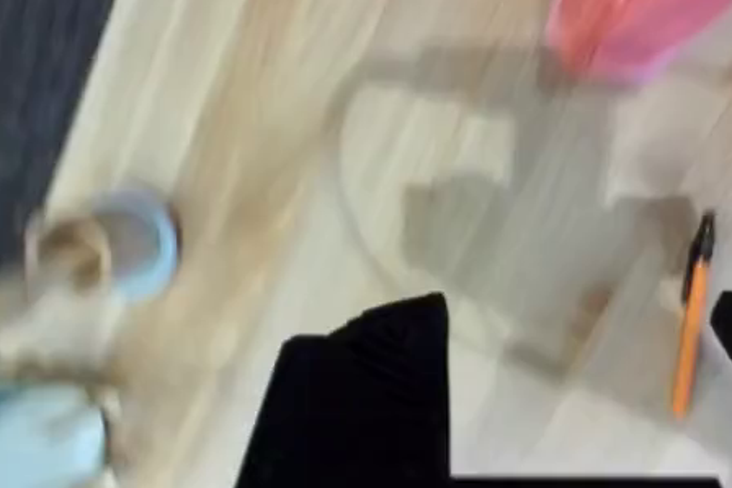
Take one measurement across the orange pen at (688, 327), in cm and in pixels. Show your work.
True size ≈ 14.1 cm
Edges: (676, 414), (706, 212)
Size in the image = sqrt((706 - 676)^2 + (414 - 212)^2) = 204 px
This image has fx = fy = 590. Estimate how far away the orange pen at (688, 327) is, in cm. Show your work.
Distance from the camera = focal length * true size / size in the image = 590 * 14.1 / 204 = 40.8 cm
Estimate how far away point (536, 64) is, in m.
0.391
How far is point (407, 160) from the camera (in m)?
0.414
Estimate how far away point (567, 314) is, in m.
0.419
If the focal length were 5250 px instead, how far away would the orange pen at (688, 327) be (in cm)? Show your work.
Distance from the camera = focal length * true size / size in the image = 5250 * 14.1 / 204 = 362.9 cm
